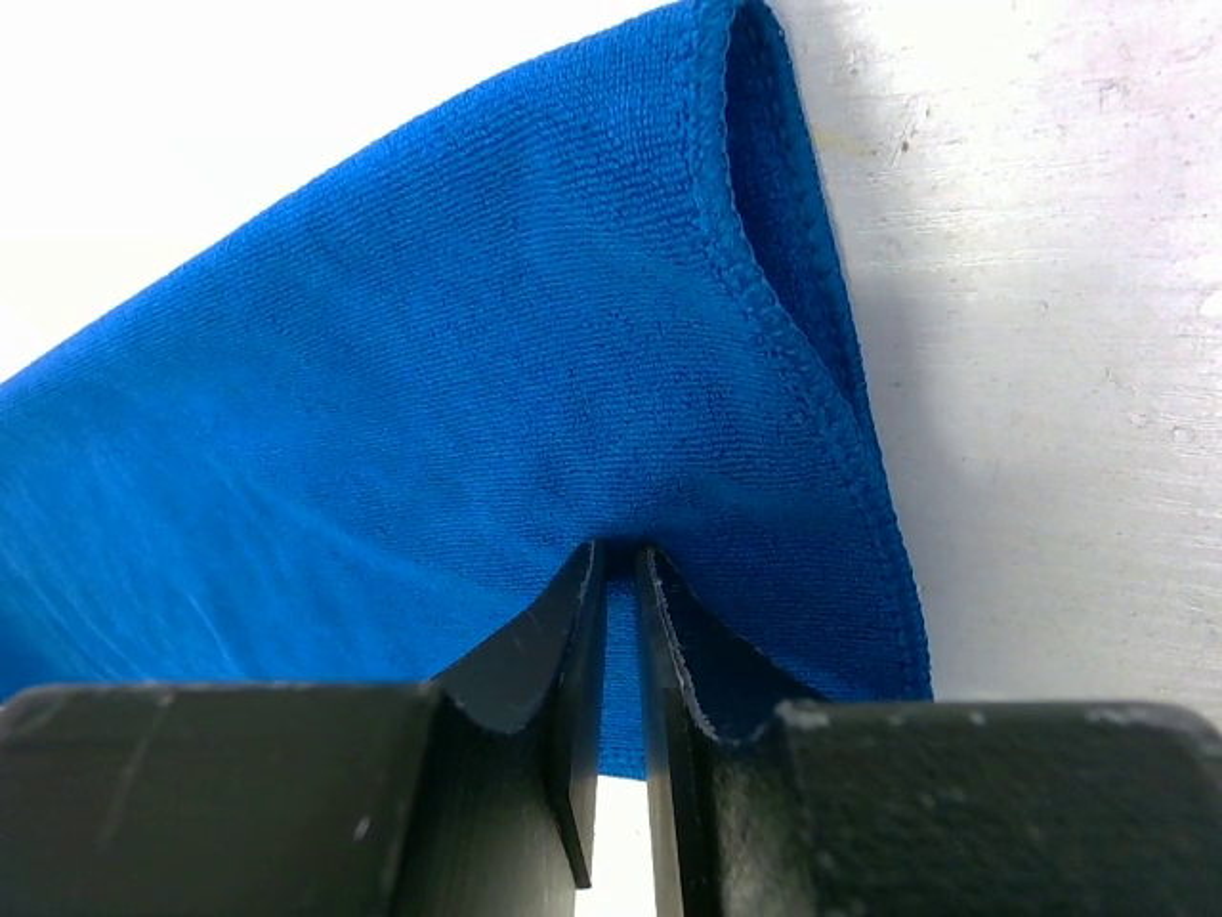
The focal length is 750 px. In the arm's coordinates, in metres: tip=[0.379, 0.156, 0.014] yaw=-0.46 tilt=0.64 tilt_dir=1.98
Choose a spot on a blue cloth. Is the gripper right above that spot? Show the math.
Blue cloth: at (548, 323)
Spot straight below the gripper: (627, 552)
Error right in the picture ≈ -0.016 m
Error up in the picture ≈ 0.046 m
Picture right, in the arm's axes = (cos(yaw), sin(yaw)) = (cos(-0.46), sin(-0.46)) = (0.896, -0.444)
Picture up, in the arm's axes = (-sin(yaw), cos(yaw)) = (0.444, 0.896)
Move = error right × picture right + error up × picture up = -0.016 × (0.896, -0.444) + 0.046 × (0.444, 0.896) = (0.006, 0.048) m
Target = tip + move = (0.379, 0.156) + (0.006, 0.048) = (0.385, 0.204) m
Length of the move = √(0.006² + 0.048²) = 0.048 m
Lined up (within 0.02 m)? 0.048 ≥ 0.02, so no
